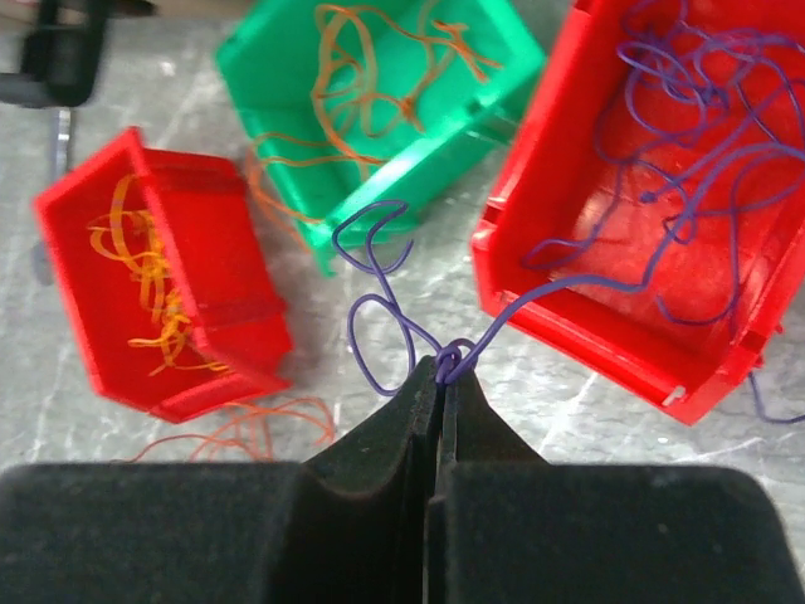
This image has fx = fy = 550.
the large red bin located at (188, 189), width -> About 5.3 inches
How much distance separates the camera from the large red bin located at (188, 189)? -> About 13.3 inches
